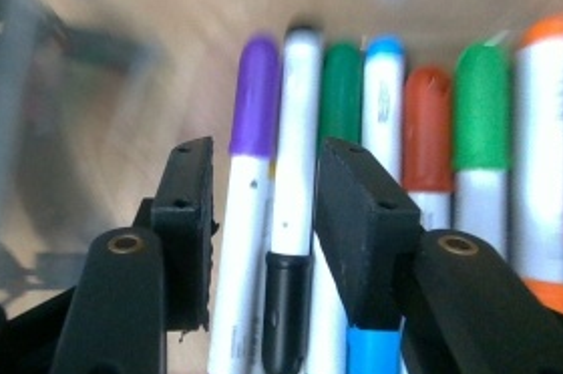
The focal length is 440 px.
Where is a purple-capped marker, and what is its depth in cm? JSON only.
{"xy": [250, 145], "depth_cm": 16.0}
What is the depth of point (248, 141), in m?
0.160
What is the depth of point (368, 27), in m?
0.187
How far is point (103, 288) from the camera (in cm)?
6.1
